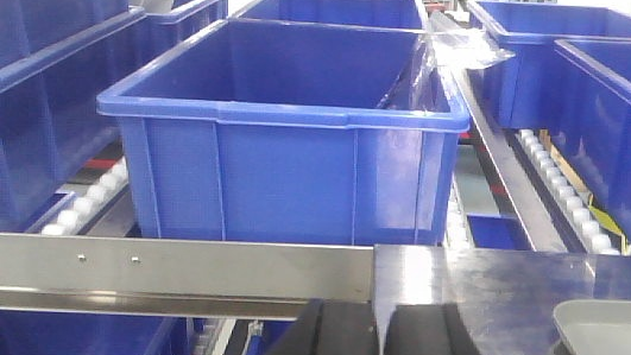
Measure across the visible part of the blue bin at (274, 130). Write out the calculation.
Physical span ~ 31.9 cm
Opposite edges: (120, 124), (456, 139)
Apparent span = sqrt((456 - 120)**2 + (139 - 124)**2) = 336 px
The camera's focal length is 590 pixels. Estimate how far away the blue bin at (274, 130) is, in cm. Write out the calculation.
Depth = focal length * physical span / apparent span = 590 * 31.9 / 336 = 56.0 cm
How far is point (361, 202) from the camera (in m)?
0.597
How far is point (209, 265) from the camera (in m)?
0.620
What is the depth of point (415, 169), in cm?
58.4
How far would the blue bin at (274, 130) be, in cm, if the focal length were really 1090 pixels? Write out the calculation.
Depth = focal length * physical span / apparent span = 1090 * 31.9 / 336 = 103.5 cm
